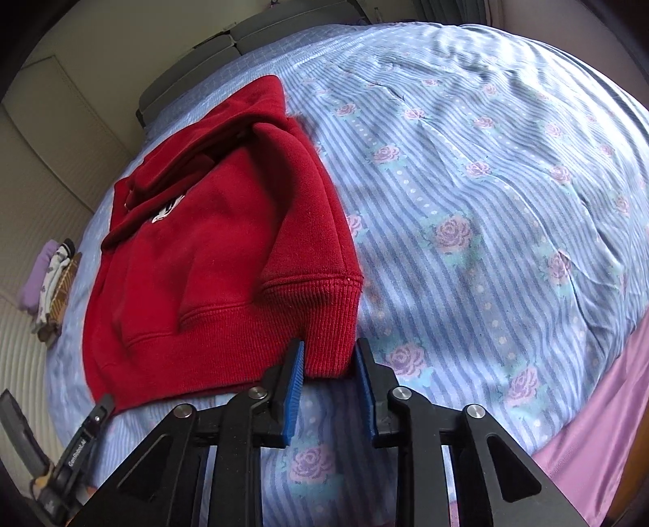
(1) Estimate how far from the lens the spot at 230,290 is. [centimeters] Format: JSON
Solution: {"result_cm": 14.5}
(2) Estimate how far from the lens the spot at 477,225 is. [centimeters] Format: JSON
Solution: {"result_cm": 11.5}
(3) Estimate how far from the lens the spot at 355,384 is. [centimeters] Format: JSON
Solution: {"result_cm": 10.3}
(4) Estimate how far from the lens the spot at 145,196 is. [centimeters] Format: JSON
Solution: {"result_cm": 25.1}
